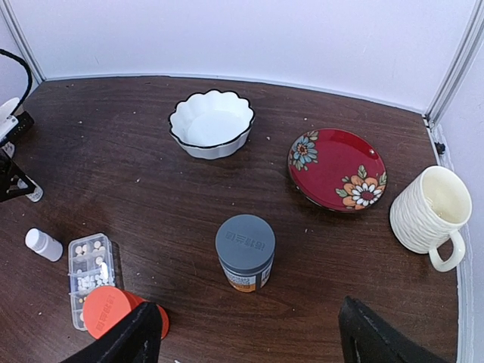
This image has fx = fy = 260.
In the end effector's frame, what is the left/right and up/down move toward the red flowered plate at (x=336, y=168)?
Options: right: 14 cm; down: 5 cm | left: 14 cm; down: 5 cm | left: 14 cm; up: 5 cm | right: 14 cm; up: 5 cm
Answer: right: 14 cm; down: 5 cm
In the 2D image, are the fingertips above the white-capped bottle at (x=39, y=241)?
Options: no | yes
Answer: no
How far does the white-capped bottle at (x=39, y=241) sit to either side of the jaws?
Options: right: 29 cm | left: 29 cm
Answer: left: 29 cm
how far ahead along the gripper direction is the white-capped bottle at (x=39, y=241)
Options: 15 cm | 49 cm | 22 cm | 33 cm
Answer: 15 cm
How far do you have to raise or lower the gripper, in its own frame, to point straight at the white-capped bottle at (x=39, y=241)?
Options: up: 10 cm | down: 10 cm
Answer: down: 10 cm
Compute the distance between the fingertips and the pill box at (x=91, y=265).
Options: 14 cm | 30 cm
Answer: 30 cm
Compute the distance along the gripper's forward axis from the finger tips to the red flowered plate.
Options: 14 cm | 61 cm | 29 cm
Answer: 29 cm
